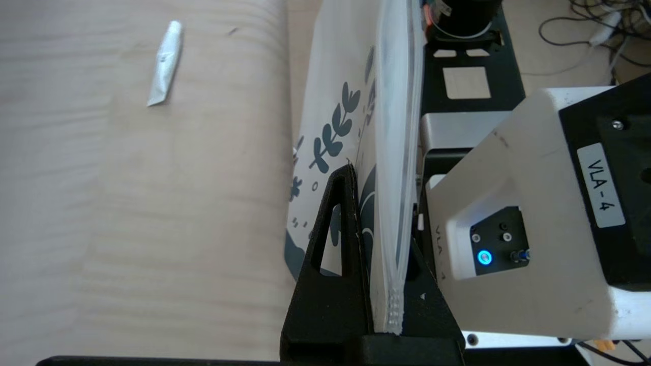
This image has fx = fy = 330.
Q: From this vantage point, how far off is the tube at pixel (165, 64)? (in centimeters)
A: ~25.6 cm.
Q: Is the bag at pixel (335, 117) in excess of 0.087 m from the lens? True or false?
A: True.
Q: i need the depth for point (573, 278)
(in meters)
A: ~0.164 m.
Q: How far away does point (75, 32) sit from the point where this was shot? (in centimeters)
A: ~26.3 cm.
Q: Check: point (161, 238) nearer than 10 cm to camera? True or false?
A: False.
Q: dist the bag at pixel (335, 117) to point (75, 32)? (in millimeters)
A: ~259 mm.
